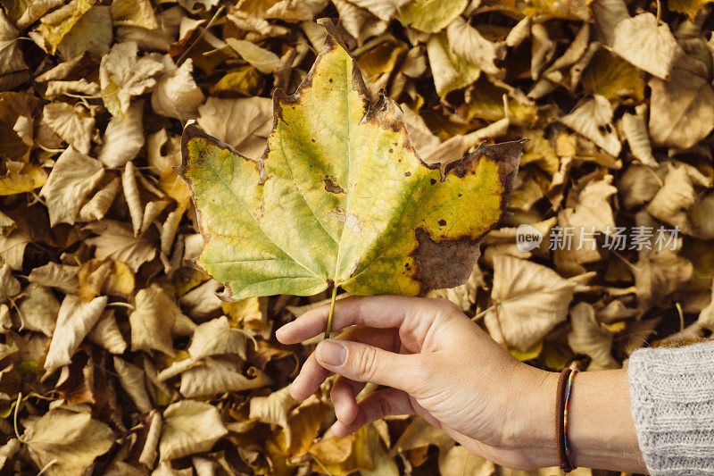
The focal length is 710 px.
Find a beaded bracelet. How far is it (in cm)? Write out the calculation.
Location: (563, 417)
Edges: (563, 471), (565, 368)
Apparent size = √((565 - 563)² + (471 - 368)²) = 103 px
Real size ≈ 5.9 cm
Depth = focal length × real size / apparent size = 710 × 5.9 / 103 = 40.7 cm
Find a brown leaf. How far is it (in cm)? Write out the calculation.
Location: (527, 301)
Edges: (496, 340), (552, 270)
Apparent size = √((552 - 496)² + (340 - 270)²) = 90 px
Real size ≈ 6.3 cm
Depth = focal length × real size / apparent size = 710 × 6.3 / 90 = 49.7 cm
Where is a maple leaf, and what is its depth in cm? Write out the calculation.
Location: (342, 196)
Edges: (192, 193), (505, 201)
Apparent size = √((505 - 192)² + (201 - 193)²) = 313 px
Real size ≈ 16.1 cm
Depth = focal length × real size / apparent size = 710 × 16.1 / 313 = 36.5 cm
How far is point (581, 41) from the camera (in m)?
0.512
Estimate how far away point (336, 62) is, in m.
0.344
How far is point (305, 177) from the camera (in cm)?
36.2
